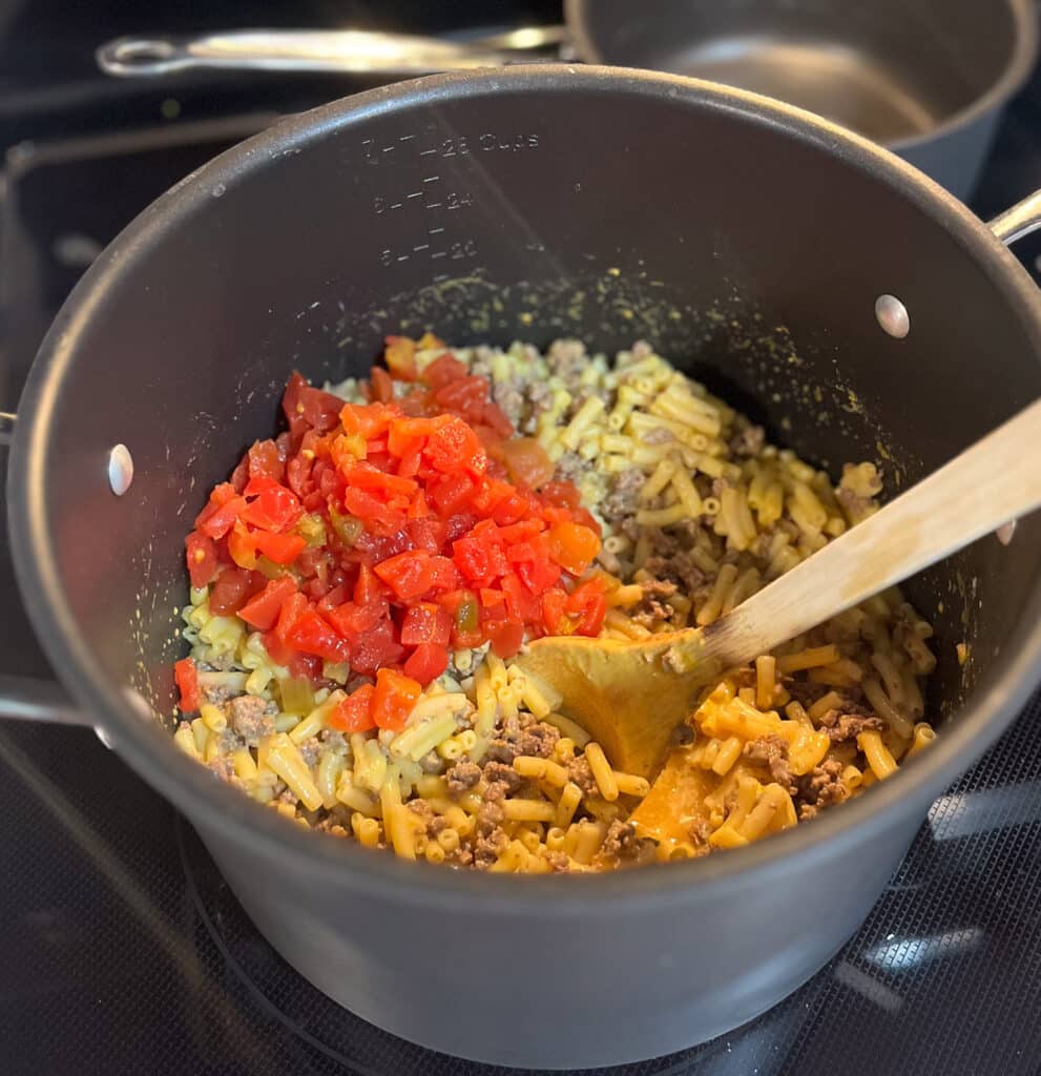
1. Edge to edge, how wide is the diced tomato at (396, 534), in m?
0.126 m
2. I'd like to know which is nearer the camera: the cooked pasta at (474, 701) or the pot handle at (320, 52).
the cooked pasta
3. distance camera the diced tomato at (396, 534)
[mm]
565 mm
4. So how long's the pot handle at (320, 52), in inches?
6.9 in
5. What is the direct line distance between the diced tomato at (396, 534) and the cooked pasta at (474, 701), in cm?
5.6 cm
